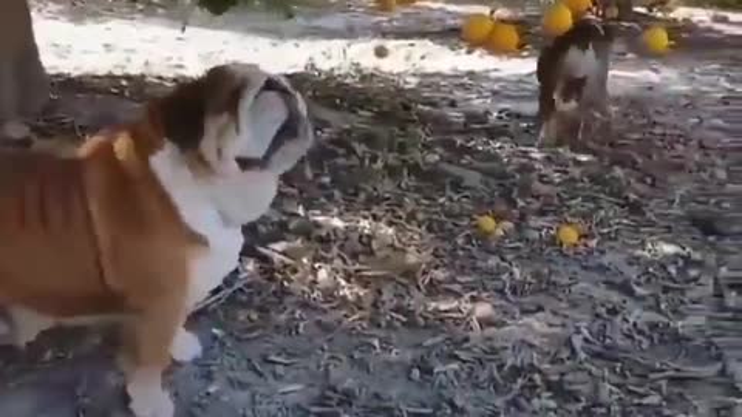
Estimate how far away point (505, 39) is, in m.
1.959
